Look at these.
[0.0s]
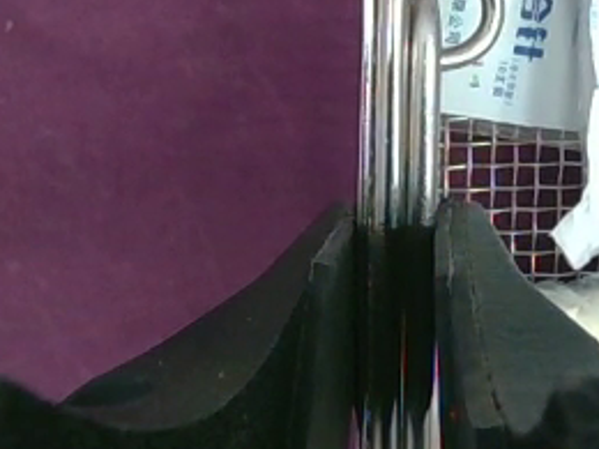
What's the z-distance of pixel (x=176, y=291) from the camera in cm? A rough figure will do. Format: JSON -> {"answer_cm": 20}
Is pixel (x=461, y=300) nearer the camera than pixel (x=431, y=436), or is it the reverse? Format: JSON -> {"answer": "pixel (x=461, y=300)"}
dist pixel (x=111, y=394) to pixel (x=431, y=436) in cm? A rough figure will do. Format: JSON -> {"answer_cm": 7}
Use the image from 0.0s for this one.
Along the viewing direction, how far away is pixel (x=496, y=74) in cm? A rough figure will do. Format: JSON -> {"answer_cm": 18}
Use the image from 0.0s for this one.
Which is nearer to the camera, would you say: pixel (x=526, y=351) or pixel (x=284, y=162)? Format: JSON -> {"answer": "pixel (x=526, y=351)"}
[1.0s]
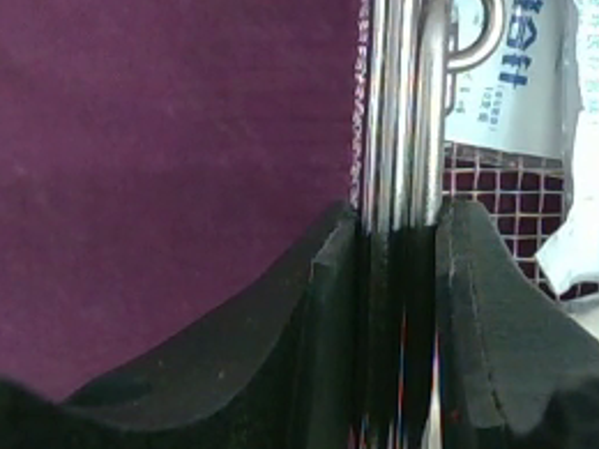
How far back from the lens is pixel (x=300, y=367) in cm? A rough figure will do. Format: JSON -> {"answer_cm": 9}
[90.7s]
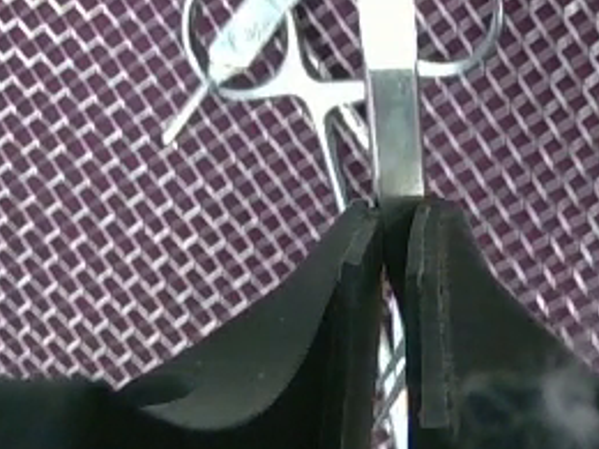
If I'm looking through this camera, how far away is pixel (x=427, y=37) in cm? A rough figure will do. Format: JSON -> {"answer_cm": 19}
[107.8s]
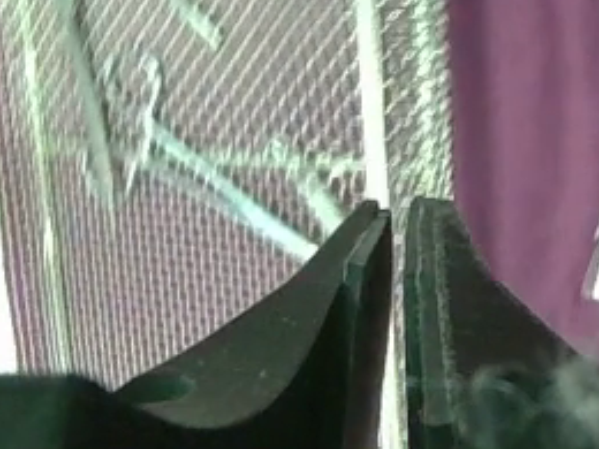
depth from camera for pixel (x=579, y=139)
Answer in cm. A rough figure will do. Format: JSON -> {"answer_cm": 30}
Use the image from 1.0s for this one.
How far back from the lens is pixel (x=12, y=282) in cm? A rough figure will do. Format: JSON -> {"answer_cm": 20}
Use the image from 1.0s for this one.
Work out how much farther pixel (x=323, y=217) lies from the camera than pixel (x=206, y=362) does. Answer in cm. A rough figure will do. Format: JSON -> {"answer_cm": 5}
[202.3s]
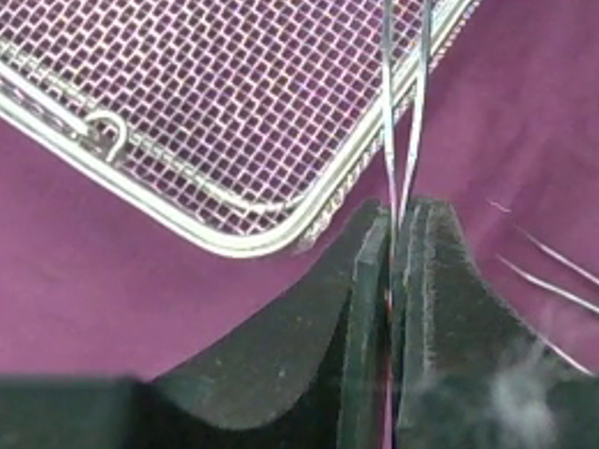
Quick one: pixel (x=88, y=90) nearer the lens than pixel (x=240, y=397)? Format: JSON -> {"answer": false}
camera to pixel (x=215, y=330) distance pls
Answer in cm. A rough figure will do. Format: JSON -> {"answer_cm": 35}
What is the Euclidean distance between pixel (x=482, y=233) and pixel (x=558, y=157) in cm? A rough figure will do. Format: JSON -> {"answer_cm": 4}
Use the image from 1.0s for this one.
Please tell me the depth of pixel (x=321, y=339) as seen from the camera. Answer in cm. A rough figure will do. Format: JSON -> {"answer_cm": 10}
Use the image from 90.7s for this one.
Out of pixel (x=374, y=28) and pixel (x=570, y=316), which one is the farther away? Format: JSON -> {"answer": "pixel (x=570, y=316)"}
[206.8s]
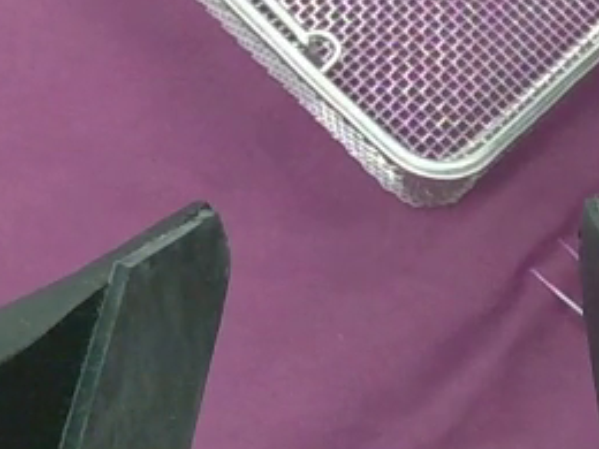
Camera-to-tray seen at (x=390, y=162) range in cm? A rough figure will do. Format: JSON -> {"answer_cm": 32}
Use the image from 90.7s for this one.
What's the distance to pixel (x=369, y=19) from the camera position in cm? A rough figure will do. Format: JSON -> {"answer_cm": 14}
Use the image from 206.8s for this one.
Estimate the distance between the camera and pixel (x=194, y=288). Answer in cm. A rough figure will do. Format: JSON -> {"answer_cm": 13}
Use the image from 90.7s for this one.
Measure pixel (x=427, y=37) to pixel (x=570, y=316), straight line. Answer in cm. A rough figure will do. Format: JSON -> {"answer_cm": 7}
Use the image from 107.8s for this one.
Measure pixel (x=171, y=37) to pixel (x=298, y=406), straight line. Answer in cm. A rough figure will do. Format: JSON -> {"answer_cm": 33}
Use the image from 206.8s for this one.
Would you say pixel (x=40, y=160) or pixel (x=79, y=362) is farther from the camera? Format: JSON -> {"answer": "pixel (x=40, y=160)"}
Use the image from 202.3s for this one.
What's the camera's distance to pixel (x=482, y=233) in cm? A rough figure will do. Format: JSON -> {"answer_cm": 34}
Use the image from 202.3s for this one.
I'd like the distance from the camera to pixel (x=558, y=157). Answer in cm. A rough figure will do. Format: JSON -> {"answer_cm": 34}
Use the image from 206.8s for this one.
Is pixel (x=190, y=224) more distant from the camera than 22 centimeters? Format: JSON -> {"answer": false}
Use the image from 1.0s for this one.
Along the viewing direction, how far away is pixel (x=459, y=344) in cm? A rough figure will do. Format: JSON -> {"answer_cm": 9}
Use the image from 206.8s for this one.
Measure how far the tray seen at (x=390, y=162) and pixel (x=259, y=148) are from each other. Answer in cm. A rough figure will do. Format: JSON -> {"answer_cm": 9}
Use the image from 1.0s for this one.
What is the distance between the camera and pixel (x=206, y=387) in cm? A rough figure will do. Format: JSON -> {"answer_cm": 8}
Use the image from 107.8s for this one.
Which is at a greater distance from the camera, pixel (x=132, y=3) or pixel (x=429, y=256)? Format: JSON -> {"answer": "pixel (x=132, y=3)"}
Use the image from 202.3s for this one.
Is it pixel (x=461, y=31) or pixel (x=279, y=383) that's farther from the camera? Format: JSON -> {"answer": "pixel (x=461, y=31)"}
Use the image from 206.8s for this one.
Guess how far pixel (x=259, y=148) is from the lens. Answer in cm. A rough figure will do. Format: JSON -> {"answer_cm": 39}
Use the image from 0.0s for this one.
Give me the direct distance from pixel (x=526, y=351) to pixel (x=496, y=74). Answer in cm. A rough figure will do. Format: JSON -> {"answer_cm": 11}
